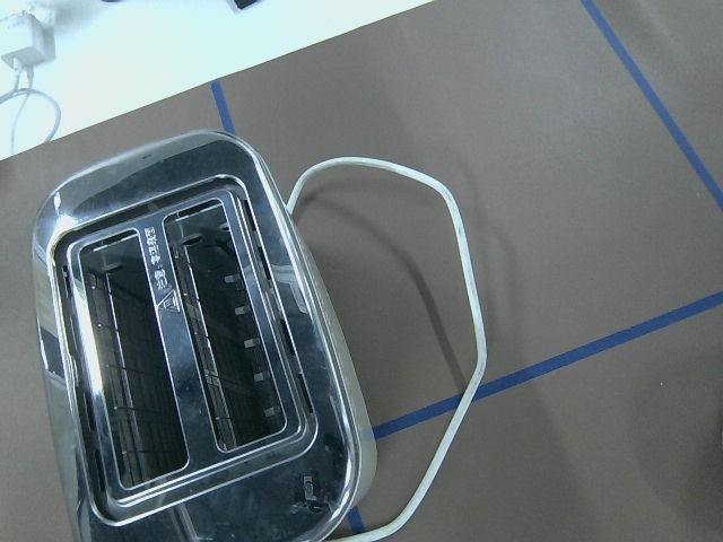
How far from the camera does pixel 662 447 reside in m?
0.412

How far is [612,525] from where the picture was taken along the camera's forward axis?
0.398m

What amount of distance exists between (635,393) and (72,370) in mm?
408

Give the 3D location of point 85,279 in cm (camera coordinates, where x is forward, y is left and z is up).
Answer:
(30.7, 16.2, -0.4)

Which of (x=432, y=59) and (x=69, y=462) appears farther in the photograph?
(x=432, y=59)

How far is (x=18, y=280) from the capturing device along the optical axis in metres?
0.507

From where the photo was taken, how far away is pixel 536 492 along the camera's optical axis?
0.410m

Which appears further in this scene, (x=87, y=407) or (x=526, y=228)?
(x=526, y=228)

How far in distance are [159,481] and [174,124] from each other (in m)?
0.399

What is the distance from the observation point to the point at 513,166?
1.642 ft

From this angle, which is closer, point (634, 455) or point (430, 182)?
point (634, 455)

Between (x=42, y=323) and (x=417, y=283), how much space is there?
0.953ft

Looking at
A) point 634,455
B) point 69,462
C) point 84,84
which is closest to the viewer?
point 69,462

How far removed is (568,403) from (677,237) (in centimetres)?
18.1

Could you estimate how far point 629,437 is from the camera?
1.367 ft

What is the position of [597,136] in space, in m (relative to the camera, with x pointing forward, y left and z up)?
(0.503, -0.226, 0.132)

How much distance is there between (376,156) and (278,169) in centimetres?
9.9

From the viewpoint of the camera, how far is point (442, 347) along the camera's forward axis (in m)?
0.451

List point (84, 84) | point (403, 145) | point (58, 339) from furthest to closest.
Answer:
point (84, 84) → point (403, 145) → point (58, 339)

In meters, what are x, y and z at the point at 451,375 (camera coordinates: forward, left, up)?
(0.443, -0.076, -0.086)

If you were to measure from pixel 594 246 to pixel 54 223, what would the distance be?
0.421 metres

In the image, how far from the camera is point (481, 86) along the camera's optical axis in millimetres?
532

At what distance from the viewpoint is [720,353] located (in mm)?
431
